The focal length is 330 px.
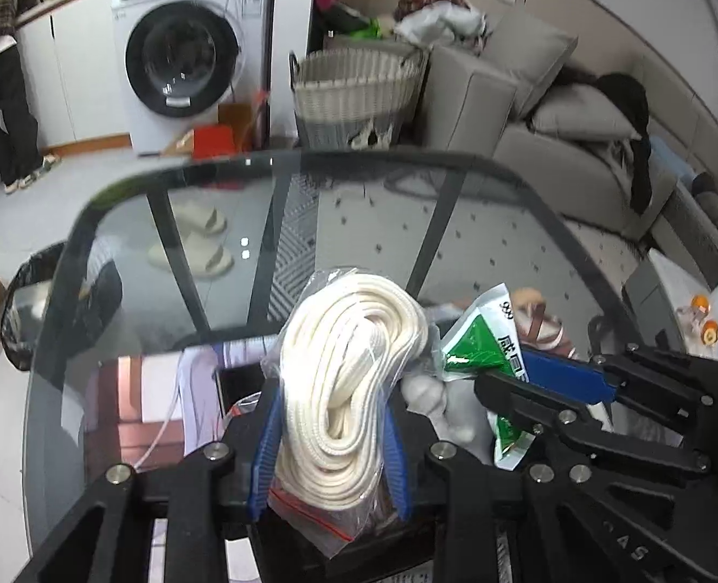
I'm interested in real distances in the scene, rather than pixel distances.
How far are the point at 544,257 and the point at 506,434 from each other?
35.0 centimetres

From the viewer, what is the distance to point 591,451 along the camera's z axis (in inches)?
3.15

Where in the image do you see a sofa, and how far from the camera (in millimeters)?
[543, 162], 1078 millimeters

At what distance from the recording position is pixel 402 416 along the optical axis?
0.306 ft

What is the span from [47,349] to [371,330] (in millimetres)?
295

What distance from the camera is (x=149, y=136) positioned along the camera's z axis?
1.061 metres

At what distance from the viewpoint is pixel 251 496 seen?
2.43 inches

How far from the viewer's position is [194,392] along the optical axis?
0.206 metres

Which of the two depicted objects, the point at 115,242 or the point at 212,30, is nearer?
the point at 115,242

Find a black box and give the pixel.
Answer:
(301, 564)

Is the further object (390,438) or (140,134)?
(140,134)

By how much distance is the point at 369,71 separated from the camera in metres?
1.091

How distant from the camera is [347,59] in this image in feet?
3.431

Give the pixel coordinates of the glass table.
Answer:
[171, 245]

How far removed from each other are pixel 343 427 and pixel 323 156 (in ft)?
1.352

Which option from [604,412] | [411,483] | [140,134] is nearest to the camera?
[411,483]

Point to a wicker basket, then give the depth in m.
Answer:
(355, 93), 0.856 m

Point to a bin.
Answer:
(30, 315)

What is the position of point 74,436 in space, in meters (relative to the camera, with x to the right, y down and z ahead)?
(-0.207, 0.107, 0.159)

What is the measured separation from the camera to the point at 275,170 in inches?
16.42

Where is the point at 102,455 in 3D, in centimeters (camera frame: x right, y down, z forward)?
(-17.5, 11.4, 15.8)

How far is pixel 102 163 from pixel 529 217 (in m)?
1.600
